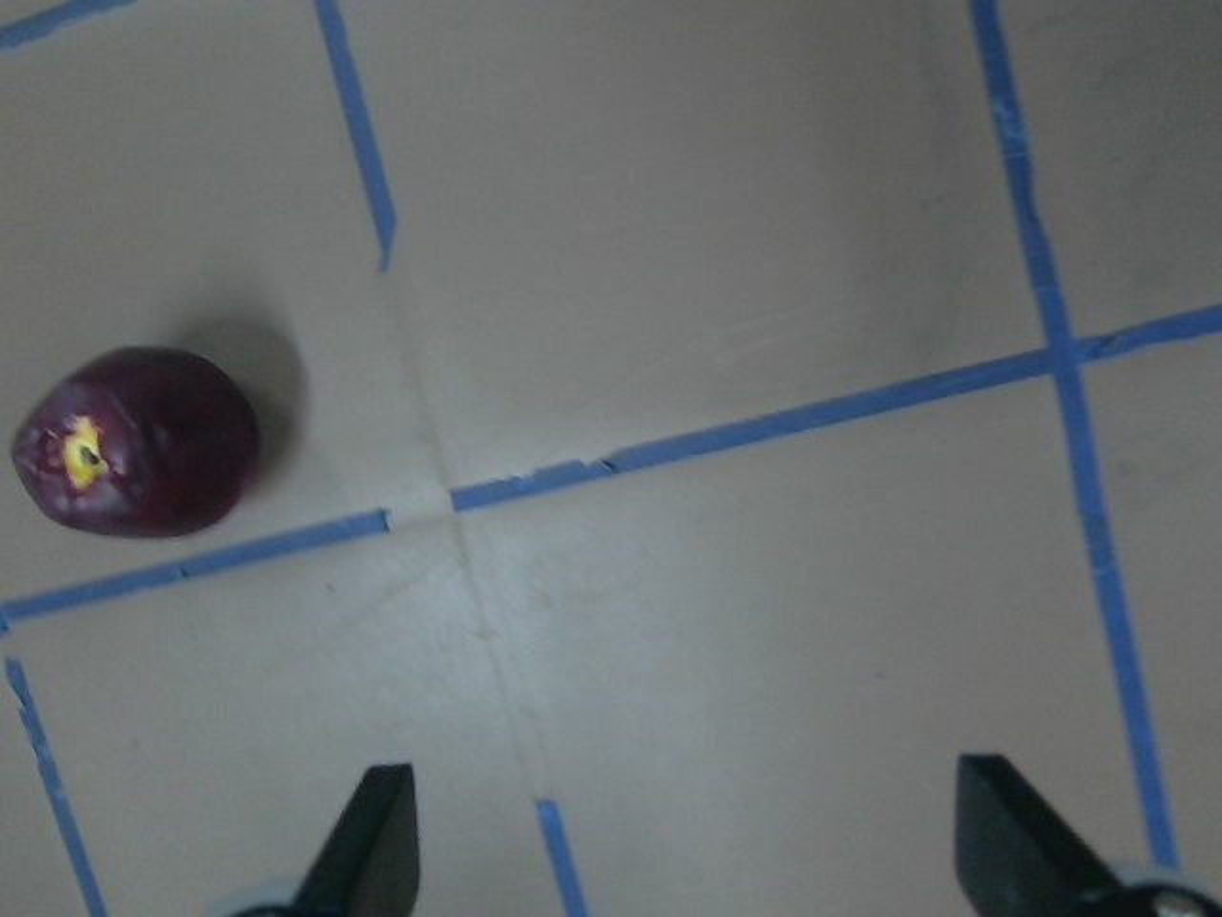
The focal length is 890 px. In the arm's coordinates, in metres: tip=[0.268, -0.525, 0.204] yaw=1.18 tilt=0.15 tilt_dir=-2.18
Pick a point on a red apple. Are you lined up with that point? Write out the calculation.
Red apple: at (142, 444)
Spot straight below the gripper: (719, 559)
Offset right in the picture ≈ -0.204 m
Offset up in the picture ≈ 0.053 m
Picture right, in the arm's axes = (cos(yaw), sin(yaw)) = (cos(1.18), sin(1.18)) = (0.381, 0.925)
Picture up, in the arm's axes = (-sin(yaw), cos(yaw)) = (-0.925, 0.381)
Move = offset right · picture right + offset up · picture up = -0.204 · (0.381, 0.925) + 0.053 · (-0.925, 0.381) = (-0.127, -0.169) m
Target = tip + move = (0.268, -0.525) + (-0.127, -0.169) = (0.141, -0.694) m
Distance to move = √((-0.127)² + (-0.169)²) = 0.211 m
Lined up (within 0.02 m)? 0.211 ≥ 0.02, so no
